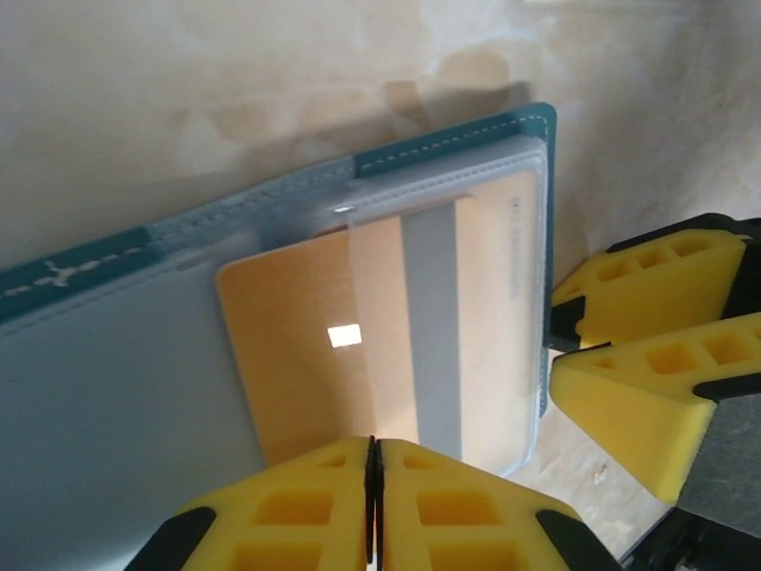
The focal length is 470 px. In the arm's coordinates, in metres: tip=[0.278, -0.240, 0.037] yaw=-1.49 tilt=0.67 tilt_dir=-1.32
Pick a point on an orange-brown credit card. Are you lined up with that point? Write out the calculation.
Orange-brown credit card: at (310, 345)
Going straight down, the gripper lands at: (350, 437)
Gap right in the picture: about -0.007 m
Gap up in the picture: about 0.024 m
Picture right, in the arm's axes = (cos(yaw), sin(yaw)) = (cos(-1.49), sin(-1.49)) = (0.081, -0.997)
Picture up, in the arm's axes = (-sin(yaw), cos(yaw)) = (0.997, 0.081)
Move = gap right * picture right + gap up * picture up = -0.007 * (0.081, -0.997) + 0.024 * (0.997, 0.081) = (0.023, 0.009) m
Target = tip + move = (0.278, -0.240) + (0.023, 0.009) = (0.301, -0.231) m
Distance to move = sqrt(0.023^2 + 0.009^2) = 0.025 m
Lined up (within 0.02 m)? 0.025 >= 0.02, so no
